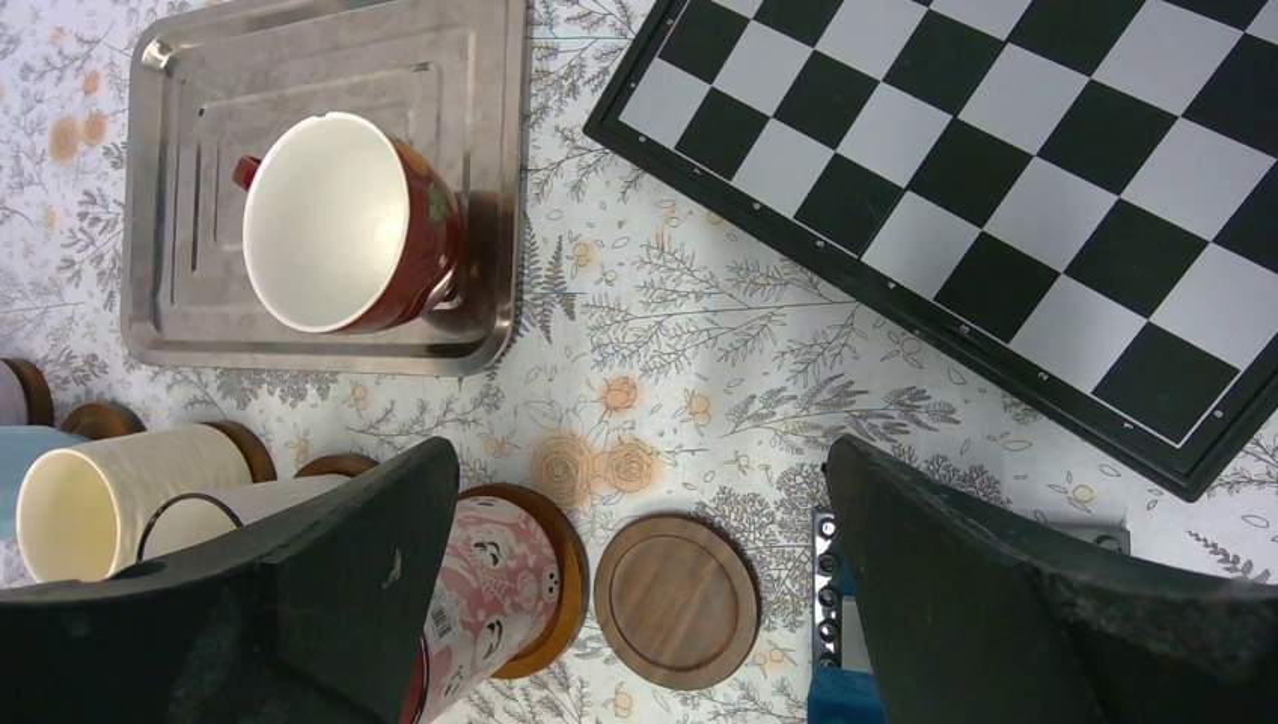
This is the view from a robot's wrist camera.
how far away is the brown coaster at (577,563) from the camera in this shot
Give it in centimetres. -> Depth: 35.4 centimetres.
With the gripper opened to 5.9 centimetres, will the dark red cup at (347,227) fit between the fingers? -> no
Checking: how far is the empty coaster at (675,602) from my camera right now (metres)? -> About 0.335 metres from the camera.
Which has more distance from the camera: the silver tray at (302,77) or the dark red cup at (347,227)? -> The silver tray, I'd say.
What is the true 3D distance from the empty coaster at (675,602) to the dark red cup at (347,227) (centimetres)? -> Approximately 28.5 centimetres.
